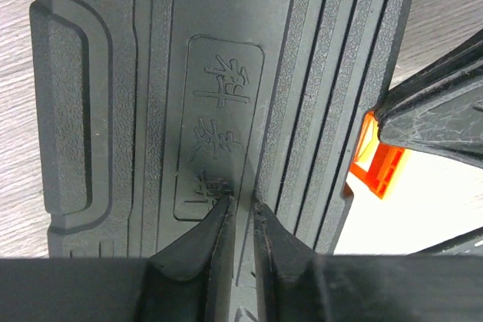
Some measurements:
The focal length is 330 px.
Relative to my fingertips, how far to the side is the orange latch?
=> From here, 67 mm to the right.
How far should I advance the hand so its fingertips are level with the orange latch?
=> The orange latch: 24 mm.
